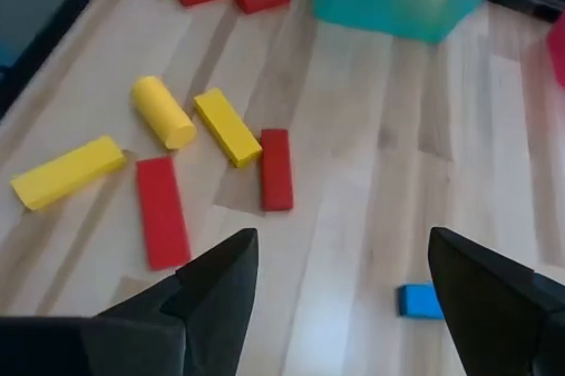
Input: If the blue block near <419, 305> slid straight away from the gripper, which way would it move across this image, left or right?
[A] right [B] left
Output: [A] right
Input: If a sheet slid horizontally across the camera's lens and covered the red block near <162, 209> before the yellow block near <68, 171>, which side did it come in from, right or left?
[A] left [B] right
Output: [B] right
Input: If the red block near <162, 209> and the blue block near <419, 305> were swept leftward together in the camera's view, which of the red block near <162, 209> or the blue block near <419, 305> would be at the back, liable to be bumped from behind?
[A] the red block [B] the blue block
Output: [B] the blue block
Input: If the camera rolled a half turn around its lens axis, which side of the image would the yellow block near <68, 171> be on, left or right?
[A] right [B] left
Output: [A] right
